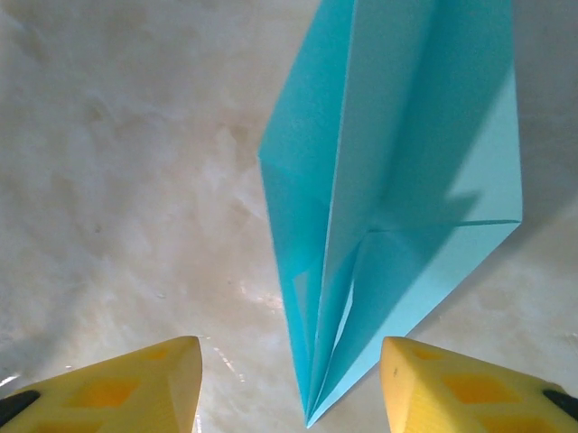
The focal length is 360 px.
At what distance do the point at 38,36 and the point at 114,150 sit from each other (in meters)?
0.088

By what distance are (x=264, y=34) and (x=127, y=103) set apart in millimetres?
86

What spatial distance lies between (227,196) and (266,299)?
5.4cm

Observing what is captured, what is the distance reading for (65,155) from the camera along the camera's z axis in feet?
0.705

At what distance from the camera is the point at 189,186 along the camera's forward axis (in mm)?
182

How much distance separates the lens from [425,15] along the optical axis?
0.119 meters

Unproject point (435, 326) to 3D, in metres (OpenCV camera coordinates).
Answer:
(0.060, 0.043, 0.144)

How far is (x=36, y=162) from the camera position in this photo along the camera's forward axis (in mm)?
226

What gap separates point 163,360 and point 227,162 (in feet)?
0.367

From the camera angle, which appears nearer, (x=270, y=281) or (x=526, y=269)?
(x=526, y=269)

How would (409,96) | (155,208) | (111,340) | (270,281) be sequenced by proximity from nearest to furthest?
(409,96) < (270,281) < (155,208) < (111,340)

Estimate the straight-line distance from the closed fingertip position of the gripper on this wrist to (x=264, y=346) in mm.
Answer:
91

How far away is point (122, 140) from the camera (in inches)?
7.70

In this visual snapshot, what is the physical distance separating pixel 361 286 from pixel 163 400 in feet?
0.318

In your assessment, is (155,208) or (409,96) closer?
(409,96)

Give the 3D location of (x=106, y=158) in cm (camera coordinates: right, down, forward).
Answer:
(-10.5, -3.6, 20.2)

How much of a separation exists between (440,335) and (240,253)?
0.316 ft

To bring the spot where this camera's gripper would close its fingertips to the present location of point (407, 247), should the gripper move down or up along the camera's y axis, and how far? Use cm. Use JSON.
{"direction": "up", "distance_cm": 2.5}

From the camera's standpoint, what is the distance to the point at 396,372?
8.2 centimetres

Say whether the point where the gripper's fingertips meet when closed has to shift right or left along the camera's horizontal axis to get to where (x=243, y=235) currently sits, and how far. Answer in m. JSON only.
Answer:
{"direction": "left", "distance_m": 0.023}

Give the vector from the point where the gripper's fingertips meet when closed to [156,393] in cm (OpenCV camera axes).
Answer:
(-2.5, -0.3, -2.8)

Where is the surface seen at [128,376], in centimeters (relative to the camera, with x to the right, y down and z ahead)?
(-3.2, 3.2, 7.1)

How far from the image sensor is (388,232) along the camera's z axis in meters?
0.142

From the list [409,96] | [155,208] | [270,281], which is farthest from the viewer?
[155,208]

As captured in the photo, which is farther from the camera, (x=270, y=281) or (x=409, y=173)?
(x=270, y=281)

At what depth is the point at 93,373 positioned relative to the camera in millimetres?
71

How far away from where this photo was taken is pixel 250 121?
16.4cm
